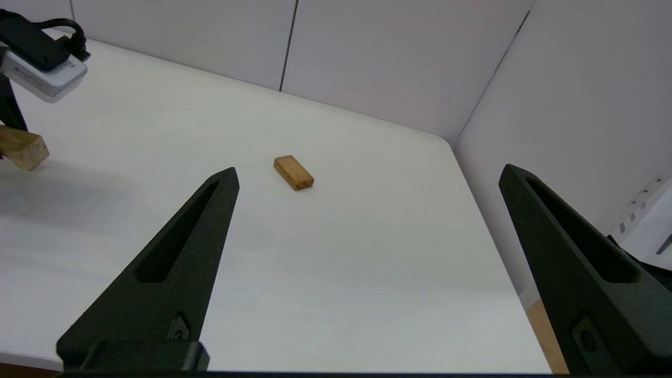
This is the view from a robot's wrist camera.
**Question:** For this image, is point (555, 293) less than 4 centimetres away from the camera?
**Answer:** no

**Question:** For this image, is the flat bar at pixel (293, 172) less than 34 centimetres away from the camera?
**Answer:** no

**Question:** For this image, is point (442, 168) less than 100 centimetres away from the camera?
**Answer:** yes

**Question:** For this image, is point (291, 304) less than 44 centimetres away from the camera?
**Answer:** yes

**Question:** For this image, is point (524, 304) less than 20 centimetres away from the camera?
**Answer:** no

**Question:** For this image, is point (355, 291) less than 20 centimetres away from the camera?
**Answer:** no

